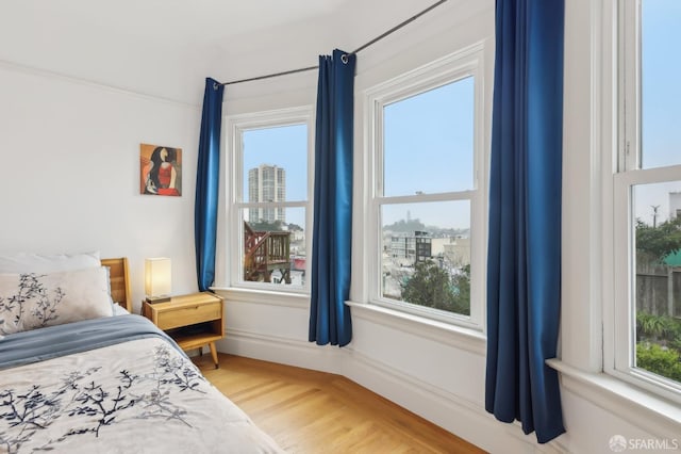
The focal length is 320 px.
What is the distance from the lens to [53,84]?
91.8 inches

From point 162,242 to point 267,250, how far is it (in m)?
0.91

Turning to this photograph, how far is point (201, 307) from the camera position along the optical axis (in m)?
2.64

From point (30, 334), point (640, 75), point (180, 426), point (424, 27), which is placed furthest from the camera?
point (424, 27)

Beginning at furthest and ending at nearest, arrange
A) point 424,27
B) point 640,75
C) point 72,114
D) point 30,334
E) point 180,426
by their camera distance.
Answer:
point 72,114 → point 424,27 → point 30,334 → point 640,75 → point 180,426

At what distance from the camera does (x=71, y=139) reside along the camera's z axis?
94.7 inches

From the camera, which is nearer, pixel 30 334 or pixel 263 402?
pixel 30 334

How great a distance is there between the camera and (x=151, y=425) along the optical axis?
95 cm

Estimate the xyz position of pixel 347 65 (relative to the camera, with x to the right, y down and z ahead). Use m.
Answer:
(0.05, -1.21, 2.42)

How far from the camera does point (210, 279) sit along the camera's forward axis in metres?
3.00

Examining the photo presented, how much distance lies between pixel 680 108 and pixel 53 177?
11.4 feet

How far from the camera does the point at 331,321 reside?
2.43m

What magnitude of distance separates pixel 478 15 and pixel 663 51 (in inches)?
33.3

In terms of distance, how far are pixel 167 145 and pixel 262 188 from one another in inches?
35.2

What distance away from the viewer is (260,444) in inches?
36.3

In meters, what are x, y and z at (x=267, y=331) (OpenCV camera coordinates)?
(-0.64, 0.92, 2.83)

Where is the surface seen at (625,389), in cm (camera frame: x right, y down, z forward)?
(104, 59, 118)

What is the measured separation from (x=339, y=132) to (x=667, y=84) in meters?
1.73

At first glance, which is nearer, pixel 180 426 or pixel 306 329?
pixel 180 426

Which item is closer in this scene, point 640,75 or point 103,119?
point 640,75

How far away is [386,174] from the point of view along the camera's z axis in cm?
237

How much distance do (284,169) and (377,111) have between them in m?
0.98

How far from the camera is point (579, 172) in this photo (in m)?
1.32
